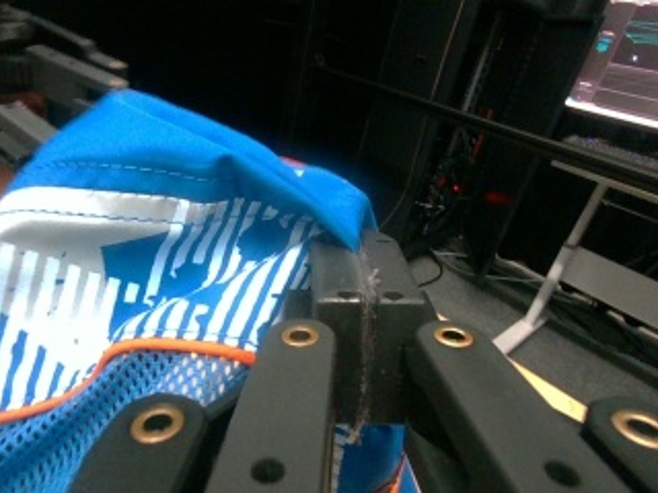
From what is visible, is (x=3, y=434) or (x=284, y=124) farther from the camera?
(x=284, y=124)

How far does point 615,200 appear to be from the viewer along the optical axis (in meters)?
1.68

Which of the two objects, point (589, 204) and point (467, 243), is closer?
point (589, 204)

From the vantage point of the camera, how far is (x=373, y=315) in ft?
0.27

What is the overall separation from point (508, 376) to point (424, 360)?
0.49 inches

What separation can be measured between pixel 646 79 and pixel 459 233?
1.08 meters

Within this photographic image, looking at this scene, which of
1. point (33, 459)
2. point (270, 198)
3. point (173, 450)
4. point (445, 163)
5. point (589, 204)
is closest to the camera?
point (173, 450)

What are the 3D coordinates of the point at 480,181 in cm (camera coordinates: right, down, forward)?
(71.7, -30.9, 216.7)

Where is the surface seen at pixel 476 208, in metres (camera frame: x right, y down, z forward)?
(0.697, -0.182, 2.165)

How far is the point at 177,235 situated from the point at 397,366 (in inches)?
2.63

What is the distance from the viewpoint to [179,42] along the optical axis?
1.26m

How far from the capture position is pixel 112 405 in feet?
0.29

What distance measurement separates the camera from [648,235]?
1717mm

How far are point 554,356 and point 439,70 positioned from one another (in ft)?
3.69

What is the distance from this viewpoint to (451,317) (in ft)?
5.95

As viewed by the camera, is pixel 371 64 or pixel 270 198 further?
pixel 371 64

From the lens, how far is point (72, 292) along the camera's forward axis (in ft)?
0.35

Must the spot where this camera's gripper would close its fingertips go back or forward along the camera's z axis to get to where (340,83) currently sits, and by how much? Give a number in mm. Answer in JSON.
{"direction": "forward", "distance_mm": 1398}

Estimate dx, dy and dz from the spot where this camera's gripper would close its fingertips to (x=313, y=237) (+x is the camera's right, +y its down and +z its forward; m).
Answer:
(-0.007, -0.009, 0.008)

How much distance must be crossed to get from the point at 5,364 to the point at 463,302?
195.8cm

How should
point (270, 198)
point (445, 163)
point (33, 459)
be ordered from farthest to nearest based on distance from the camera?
point (445, 163)
point (270, 198)
point (33, 459)

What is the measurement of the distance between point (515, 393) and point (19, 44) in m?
0.25

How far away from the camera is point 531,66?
189.9cm

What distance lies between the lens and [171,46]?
1.25m

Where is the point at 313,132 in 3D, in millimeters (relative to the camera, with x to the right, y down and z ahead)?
(-62, -444, 1738)

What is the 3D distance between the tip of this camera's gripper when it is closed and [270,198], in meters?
0.03

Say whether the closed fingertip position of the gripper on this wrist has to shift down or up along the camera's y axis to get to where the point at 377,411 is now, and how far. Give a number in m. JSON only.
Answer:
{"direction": "down", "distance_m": 0.025}
